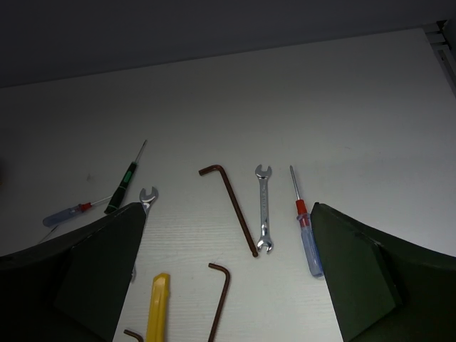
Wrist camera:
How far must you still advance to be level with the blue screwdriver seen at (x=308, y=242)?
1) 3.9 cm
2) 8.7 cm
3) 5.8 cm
2)

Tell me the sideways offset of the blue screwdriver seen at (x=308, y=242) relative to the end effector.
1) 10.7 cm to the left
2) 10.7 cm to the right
2)

